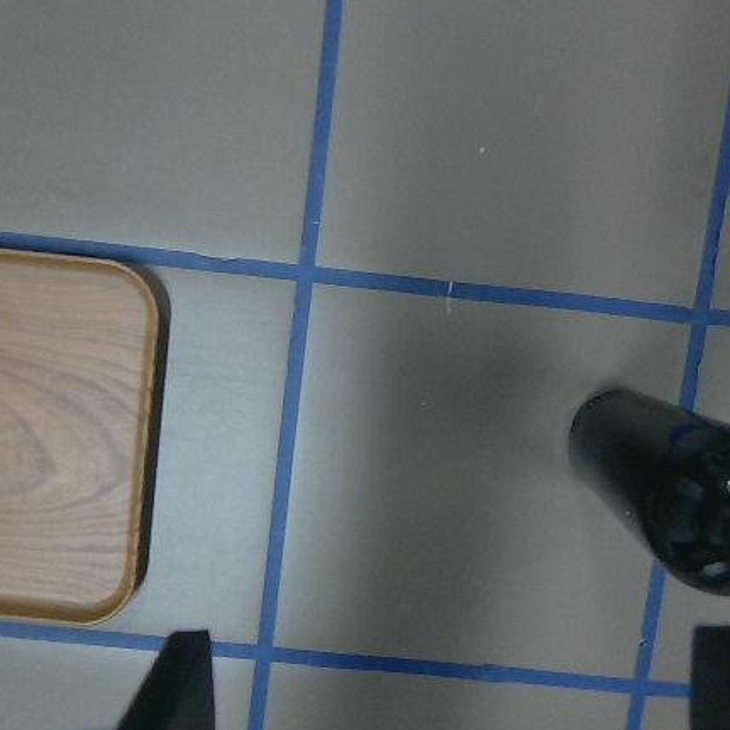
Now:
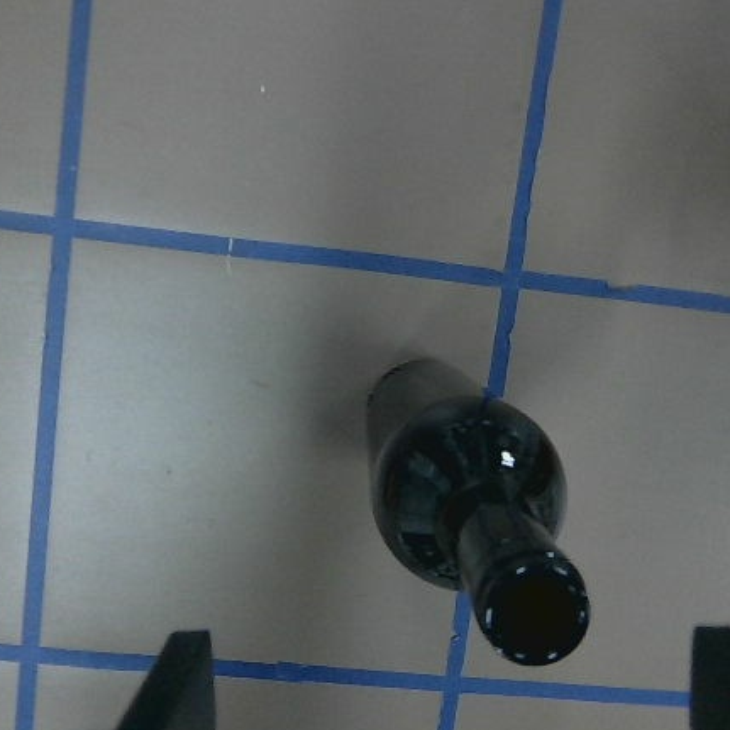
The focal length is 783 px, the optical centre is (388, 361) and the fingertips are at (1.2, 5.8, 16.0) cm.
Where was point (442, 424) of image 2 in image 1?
[700, 452]
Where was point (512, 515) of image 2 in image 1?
out of view
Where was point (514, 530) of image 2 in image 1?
out of view
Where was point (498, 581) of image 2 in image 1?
out of view
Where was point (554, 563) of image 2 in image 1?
out of view
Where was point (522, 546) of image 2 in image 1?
out of view
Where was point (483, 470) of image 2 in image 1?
out of view
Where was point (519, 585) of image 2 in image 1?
out of view
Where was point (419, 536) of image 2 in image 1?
[692, 546]
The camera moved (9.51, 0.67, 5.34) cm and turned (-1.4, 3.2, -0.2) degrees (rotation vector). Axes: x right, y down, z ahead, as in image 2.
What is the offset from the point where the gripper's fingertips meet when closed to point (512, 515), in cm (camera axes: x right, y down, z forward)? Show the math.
In image 1: out of view, so can't triangulate
Depth by eye ≈ 23.3 cm
Right of the camera = (x − centre x) × depth / focal length = (512 − 388) × 23.3 / 783 = 3.7 cm
Down from the camera = (y − centre y) × depth / focal length = (515 − 361) × 23.3 / 783 = 4.6 cm
Offset = (right, down, depth) − fingertips = (3.7, 4.6, 23.3) − (1.2, 5.8, 16.0) = (2.5, -1.2, 7.3) cm
If I closed now, would that point be between the fingertips? no
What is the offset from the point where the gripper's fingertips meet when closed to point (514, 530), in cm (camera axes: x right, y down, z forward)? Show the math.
In image 1: out of view, so can't triangulate
Depth by eye ≈ 21.8 cm
Right of the camera = (x − centre x) × depth / focal length = (514 − 388) × 21.8 / 783 = 3.5 cm
Down from the camera = (y − centre y) × depth / focal length = (530 − 361) × 21.8 / 783 = 4.7 cm
Offset = (right, down, depth) − fingertips = (3.5, 4.7, 21.8) − (1.2, 5.8, 16.0) = (2.3, -1.1, 5.8) cm
If I closed now, would that point be between the fingertips? no
